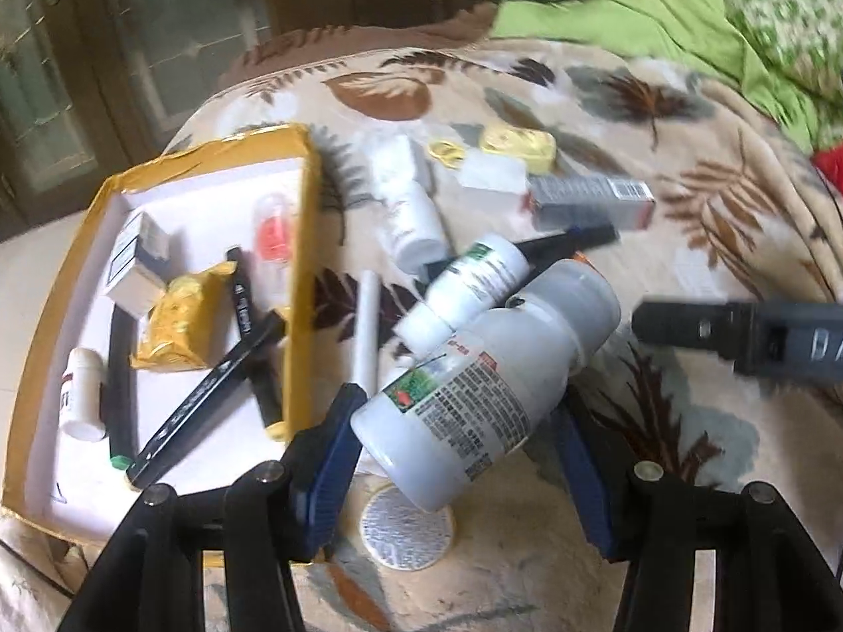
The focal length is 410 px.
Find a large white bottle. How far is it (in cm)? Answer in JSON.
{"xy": [479, 394], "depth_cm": 9.6}
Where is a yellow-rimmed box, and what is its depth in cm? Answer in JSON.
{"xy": [202, 193], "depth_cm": 31.8}
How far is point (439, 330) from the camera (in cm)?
21.3
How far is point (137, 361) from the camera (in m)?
0.193
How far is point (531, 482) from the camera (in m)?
0.183
